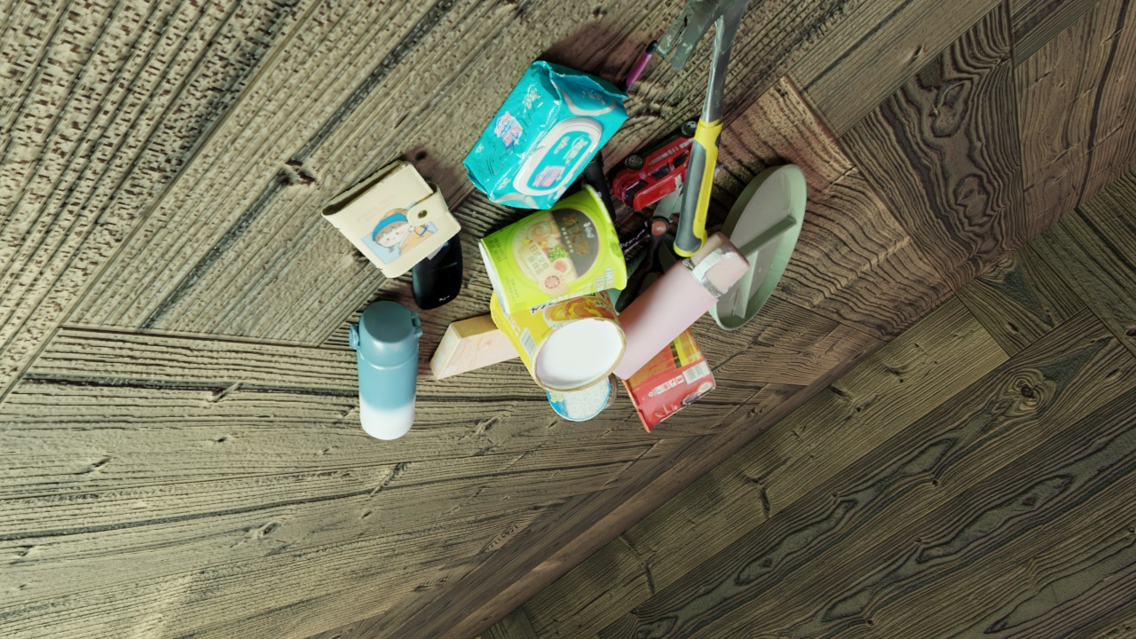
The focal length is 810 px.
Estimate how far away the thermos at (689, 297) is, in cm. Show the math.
Edge pixels: (613, 373), (743, 256)
True size parallel to the image plane ~ 20.1 cm
Size in the image = sqrt((743 - 613)**2 + (373 - 256)**2) = 175 px
Distance from the camera = focal length * true size / size in the image = 810 * 20.1 / 175 = 93.0 cm
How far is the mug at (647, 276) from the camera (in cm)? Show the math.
Edge pixels: (672, 231), (619, 312)
True size parallel to the image plane ~ 12.4 cm
Size in the image = sqrt((672 - 619)**2 + (312 - 231)**2) = 97 px
Distance from the camera = focal length * true size / size in the image = 810 * 12.4 / 97 = 103.5 cm
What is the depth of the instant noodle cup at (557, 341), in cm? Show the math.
Edge pixels: (499, 329), (622, 330)
True size parallel to the image plane ~ 13.6 cm
Size in the image = sqrt((622 - 499)**2 + (330 - 329)**2) = 123 px
Distance from the camera = focal length * true size / size in the image = 810 * 13.6 / 123 = 89.6 cm
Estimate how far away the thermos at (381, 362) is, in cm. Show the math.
Edge pixels: (390, 300), (377, 439)
True size parallel to the image plane ~ 14.9 cm
Size in the image = sqrt((390 - 377)**2 + (439 - 300)**2) = 140 px
Distance from the camera = focal length * true size / size in the image = 810 * 14.9 / 140 = 86.2 cm
